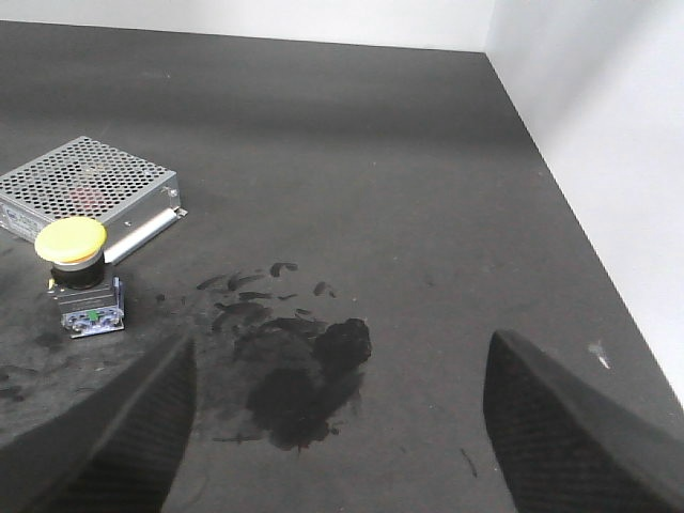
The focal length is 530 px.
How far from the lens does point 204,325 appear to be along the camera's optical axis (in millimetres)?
370

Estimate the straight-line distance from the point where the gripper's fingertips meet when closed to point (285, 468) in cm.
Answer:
20.3

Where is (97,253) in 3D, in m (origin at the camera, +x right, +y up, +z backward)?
(-0.149, -0.009, -0.324)

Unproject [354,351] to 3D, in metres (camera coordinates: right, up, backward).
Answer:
(0.008, -0.076, -0.361)

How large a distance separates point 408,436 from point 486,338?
0.329 ft

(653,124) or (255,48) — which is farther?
(255,48)

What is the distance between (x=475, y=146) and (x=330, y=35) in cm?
34.6

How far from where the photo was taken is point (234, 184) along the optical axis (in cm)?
50.6

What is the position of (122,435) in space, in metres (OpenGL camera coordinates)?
(-0.034, -0.030, -0.082)

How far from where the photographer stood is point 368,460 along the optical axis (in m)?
0.302

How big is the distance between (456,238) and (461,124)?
22.1 centimetres

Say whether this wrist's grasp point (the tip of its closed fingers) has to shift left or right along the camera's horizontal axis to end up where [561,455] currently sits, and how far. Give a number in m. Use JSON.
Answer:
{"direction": "right", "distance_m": 0.035}

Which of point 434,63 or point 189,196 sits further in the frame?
point 434,63

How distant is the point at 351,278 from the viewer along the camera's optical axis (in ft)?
1.364

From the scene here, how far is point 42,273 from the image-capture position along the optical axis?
39.9 cm

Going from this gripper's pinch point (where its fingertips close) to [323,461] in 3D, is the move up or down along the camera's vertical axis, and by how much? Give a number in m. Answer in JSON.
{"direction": "down", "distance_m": 0.095}

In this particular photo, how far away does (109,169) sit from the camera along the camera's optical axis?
0.442 m

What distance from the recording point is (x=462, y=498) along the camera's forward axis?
11.40 inches

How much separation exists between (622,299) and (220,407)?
1.017 feet

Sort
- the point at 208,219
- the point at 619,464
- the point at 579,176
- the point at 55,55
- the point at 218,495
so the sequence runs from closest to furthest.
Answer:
the point at 619,464 → the point at 218,495 → the point at 208,219 → the point at 579,176 → the point at 55,55

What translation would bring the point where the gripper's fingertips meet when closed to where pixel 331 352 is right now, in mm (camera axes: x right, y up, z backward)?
(-7, -47, -239)

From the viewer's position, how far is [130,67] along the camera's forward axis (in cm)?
69.1

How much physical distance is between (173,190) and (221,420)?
0.211 metres

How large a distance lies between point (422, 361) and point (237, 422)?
0.126 metres

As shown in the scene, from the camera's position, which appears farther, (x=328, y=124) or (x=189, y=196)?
(x=328, y=124)

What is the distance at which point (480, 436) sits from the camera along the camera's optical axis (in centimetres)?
31.9

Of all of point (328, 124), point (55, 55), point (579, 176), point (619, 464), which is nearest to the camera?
point (619, 464)
